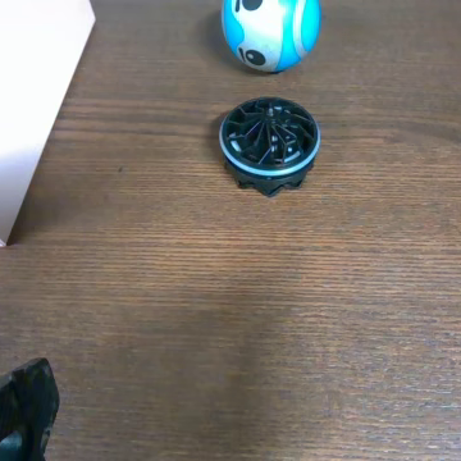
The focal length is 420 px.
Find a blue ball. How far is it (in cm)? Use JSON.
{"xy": [269, 26], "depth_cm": 23.2}
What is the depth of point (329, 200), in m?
0.226
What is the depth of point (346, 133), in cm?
25.1
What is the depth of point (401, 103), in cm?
26.4
